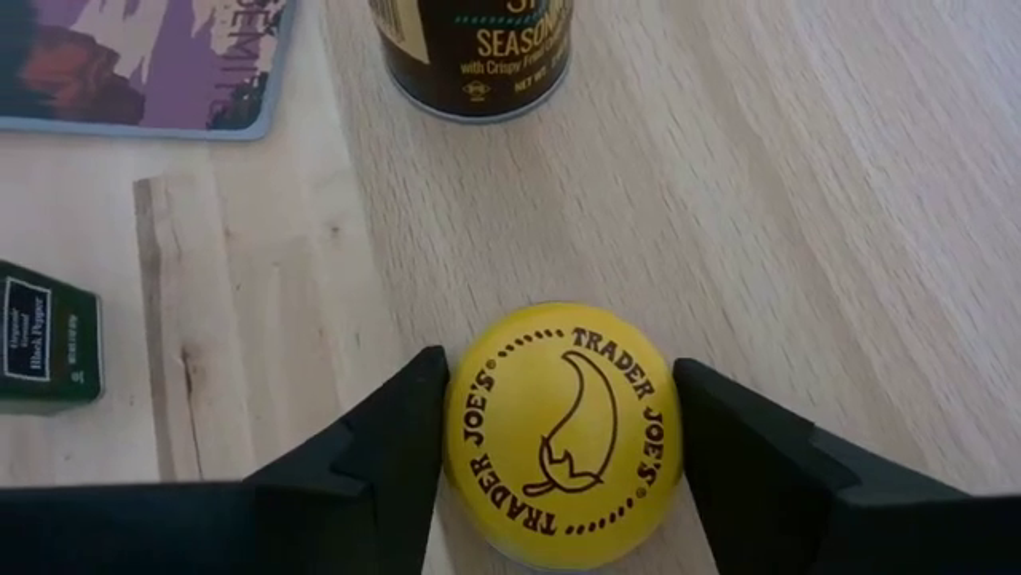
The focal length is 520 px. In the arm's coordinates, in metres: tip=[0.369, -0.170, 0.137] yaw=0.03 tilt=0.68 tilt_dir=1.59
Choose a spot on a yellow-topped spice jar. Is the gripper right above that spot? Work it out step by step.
Yellow-topped spice jar: at (562, 422)
Spot straight below the gripper: (563, 379)
Offset right in the image ≈ -0.002 m
Offset up in the image ≈ -0.010 m
Image right, in the arm's axes = (cos(yaw), sin(yaw)) = (cos(0.03), sin(0.03)) = (1.000, 0.030)
Image up, in the arm's axes = (-sin(yaw), cos(yaw)) = (-0.030, 1.000)
Move = offset right × image right + offset up × image up = -0.002 × (1.000, 0.030) + (-0.010) × (-0.030, 1.000) = (-0.002, -0.010) m
New position = tip + move = (0.369, -0.170) + (-0.002, -0.010) = (0.367, -0.180) m
Distance to move = √((-0.002)² + (-0.010)²) = 0.010 m
Lined up (within 0.02 m)? 0.010 < 0.02, so yes
